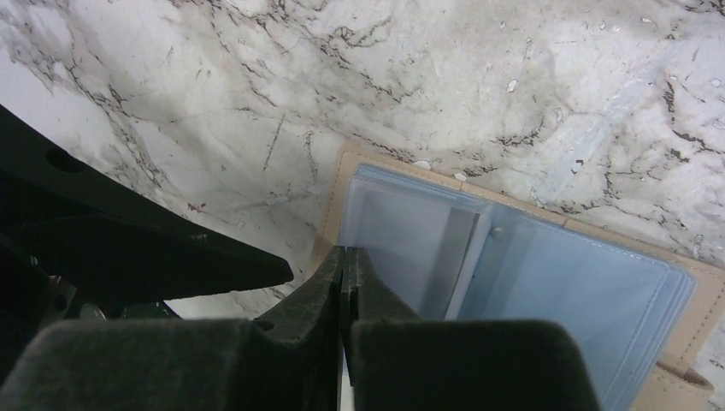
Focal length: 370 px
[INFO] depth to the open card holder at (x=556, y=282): 15 centimetres
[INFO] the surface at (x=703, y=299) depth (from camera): 14 centimetres
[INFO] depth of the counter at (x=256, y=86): 19 centimetres
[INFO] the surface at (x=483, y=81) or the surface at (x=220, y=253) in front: The surface at (x=220, y=253)
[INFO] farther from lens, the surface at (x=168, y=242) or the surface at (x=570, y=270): The surface at (x=570, y=270)
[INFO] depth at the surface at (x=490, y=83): 15 centimetres
